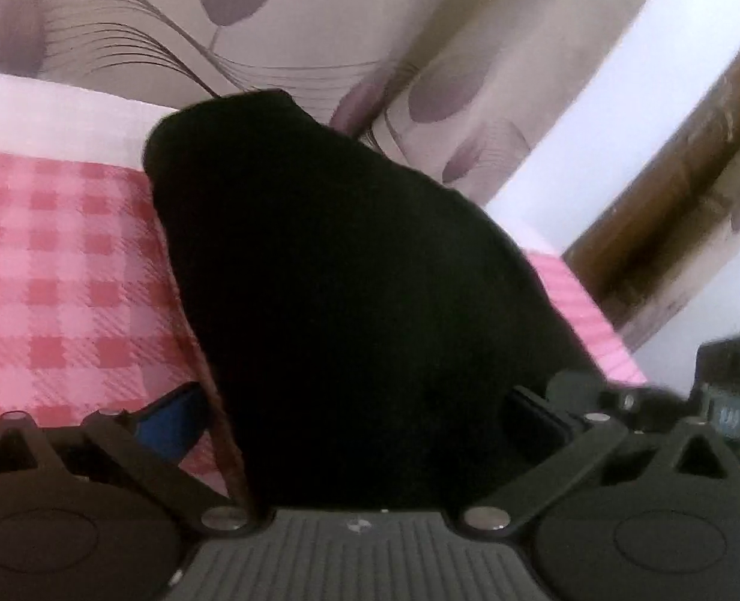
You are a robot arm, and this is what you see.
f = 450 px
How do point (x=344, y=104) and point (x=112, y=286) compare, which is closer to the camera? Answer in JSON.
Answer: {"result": "point (x=112, y=286)"}
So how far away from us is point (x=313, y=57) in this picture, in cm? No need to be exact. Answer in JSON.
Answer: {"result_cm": 30}
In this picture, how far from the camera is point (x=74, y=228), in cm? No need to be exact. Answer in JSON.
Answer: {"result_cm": 15}
